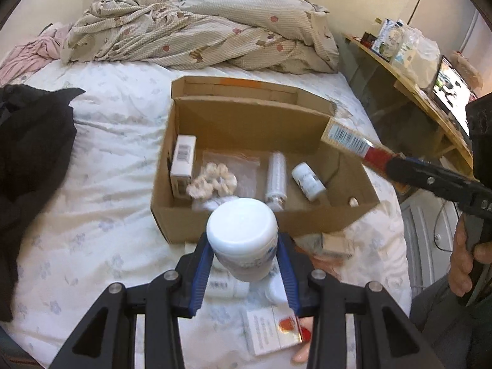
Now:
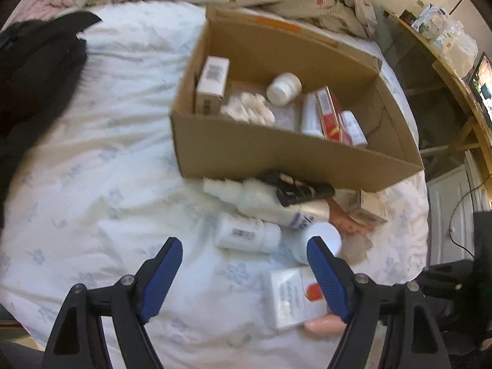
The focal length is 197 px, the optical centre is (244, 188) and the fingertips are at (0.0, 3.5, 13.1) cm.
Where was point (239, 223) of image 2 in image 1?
[214, 277]
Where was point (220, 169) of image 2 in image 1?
[196, 236]
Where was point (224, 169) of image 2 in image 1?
[198, 236]
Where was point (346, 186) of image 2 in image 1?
[308, 232]
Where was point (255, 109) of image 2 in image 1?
[219, 178]
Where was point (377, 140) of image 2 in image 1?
[335, 185]
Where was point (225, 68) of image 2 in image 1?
[192, 146]
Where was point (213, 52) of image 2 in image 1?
[181, 130]
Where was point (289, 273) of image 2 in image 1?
[262, 312]
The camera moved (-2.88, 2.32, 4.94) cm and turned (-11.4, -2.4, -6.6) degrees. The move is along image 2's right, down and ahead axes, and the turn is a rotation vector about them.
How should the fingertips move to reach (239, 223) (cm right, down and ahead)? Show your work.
Same point in image 1: (214, 277)
Lens distortion: too large to triangulate
Depth ≈ 17.5 cm
Right of the camera = (x - centre x) · depth / focal length = (239 - 244) · 17.5 / 197 = -0.4 cm
Down from the camera = (y - centre y) · depth / focal length = (223 - 188) · 17.5 / 197 = 3.1 cm
From the fingertips = (right, down, depth) - fingertips = (-0.4, 3.1, 17.5) - (0.0, 3.5, 13.1) = (-0.4, -0.4, 4.4) cm
Between the fingers? no
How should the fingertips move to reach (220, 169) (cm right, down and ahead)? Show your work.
Same point in image 1: (196, 236)
Lens distortion: too large to triangulate
Depth ≈ 18.2 cm
Right of the camera = (x - centre x) · depth / focal length = (220 - 244) · 18.2 / 197 = -2.2 cm
Down from the camera = (y - centre y) · depth / focal length = (169 - 188) · 18.2 / 197 = -1.8 cm
From the fingertips = (right, down, depth) - fingertips = (-2.2, -1.8, 18.2) - (0.0, 3.5, 13.1) = (-2.2, -5.3, 5.1) cm
Between the fingers? no
